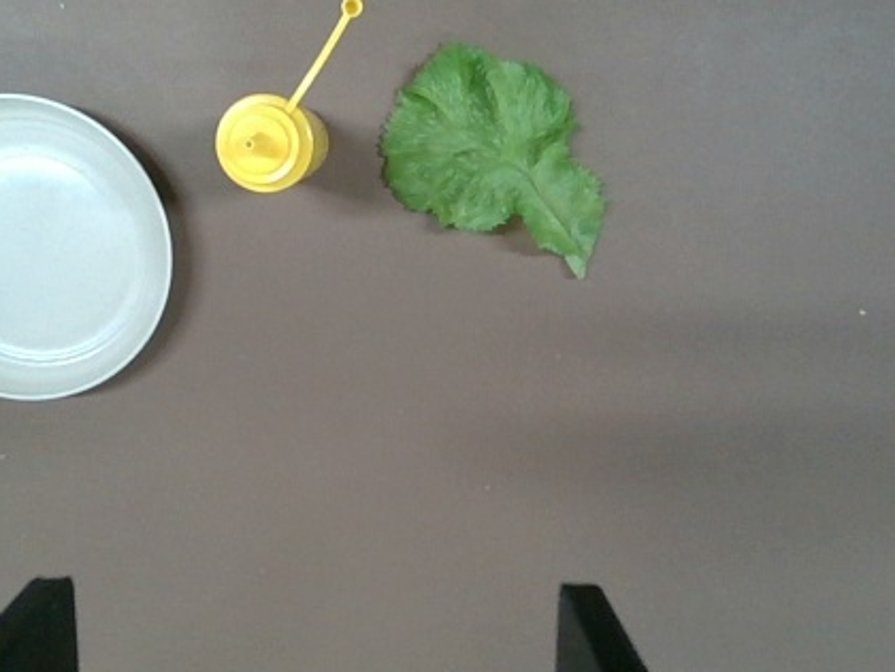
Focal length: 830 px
Sorting the yellow squeeze bottle at pixel (x=271, y=139) and the lettuce leaf by pixel x in ascending order, which comes first, the yellow squeeze bottle at pixel (x=271, y=139) or the lettuce leaf?
=> the yellow squeeze bottle
In a swap of the yellow squeeze bottle at pixel (x=271, y=139) and the lettuce leaf, is the yellow squeeze bottle at pixel (x=271, y=139)'s trip across the image toward the left or right?
=> right
